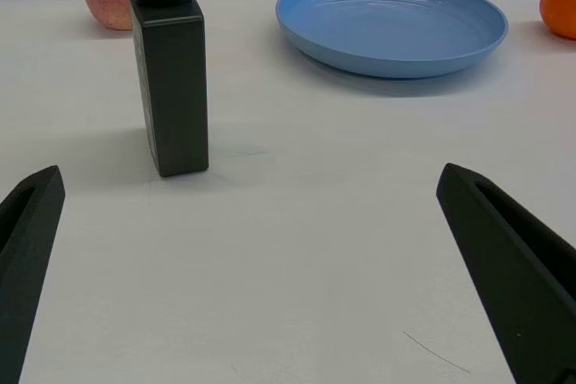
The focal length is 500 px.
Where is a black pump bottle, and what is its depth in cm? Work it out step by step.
Pixel: (169, 55)
Edges: (135, 49), (205, 49)
Apparent span = 205 − 135 = 70 px
Real span ≈ 3.7 cm
Depth = focal length × real span ÷ apparent span = 500 × 3.7 ÷ 70 = 26.4 cm
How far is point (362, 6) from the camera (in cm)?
50.7
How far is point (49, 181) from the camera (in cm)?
11.2
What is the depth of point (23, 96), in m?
0.404
